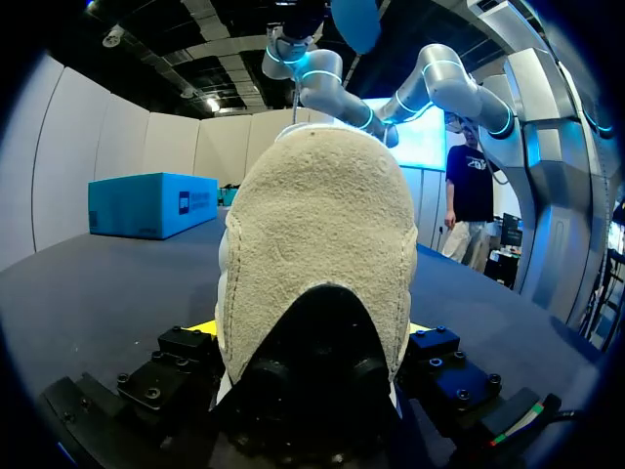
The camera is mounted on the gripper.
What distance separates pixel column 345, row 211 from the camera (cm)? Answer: 6.2 centimeters
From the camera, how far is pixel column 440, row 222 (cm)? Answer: 211.9 centimeters
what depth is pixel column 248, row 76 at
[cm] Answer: 319.7 centimeters
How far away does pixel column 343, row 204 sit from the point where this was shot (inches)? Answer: 2.4 inches
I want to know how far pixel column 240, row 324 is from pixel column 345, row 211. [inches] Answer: 1.8 inches
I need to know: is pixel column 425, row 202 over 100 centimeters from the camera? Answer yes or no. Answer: yes
